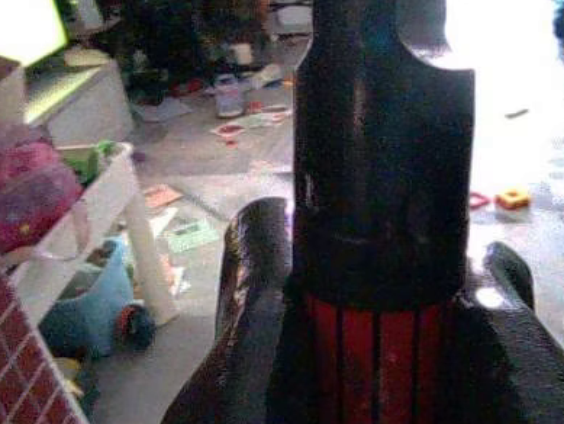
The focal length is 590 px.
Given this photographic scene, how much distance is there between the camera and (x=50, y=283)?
32.95 inches

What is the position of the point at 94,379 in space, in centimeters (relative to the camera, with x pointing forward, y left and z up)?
(104.5, 33.0, -29.7)

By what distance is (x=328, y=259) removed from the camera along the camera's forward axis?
0.233ft

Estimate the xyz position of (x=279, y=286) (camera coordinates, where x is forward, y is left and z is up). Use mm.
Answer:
(78, 0, -10)

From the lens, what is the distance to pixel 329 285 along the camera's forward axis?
0.072 meters

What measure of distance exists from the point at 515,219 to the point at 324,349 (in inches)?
52.50

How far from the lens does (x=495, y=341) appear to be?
65mm

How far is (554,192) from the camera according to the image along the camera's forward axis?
1.373 m

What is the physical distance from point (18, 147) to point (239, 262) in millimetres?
874

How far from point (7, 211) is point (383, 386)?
2.748 feet

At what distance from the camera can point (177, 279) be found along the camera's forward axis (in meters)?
1.281

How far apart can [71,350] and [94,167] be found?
1.109 feet

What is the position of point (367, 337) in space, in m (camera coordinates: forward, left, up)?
(0.072, -0.011, -0.016)

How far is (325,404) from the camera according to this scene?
0.079 meters

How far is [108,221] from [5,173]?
0.198 meters

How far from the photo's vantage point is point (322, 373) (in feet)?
0.252

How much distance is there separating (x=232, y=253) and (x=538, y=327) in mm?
50

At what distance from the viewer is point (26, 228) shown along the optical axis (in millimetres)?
840
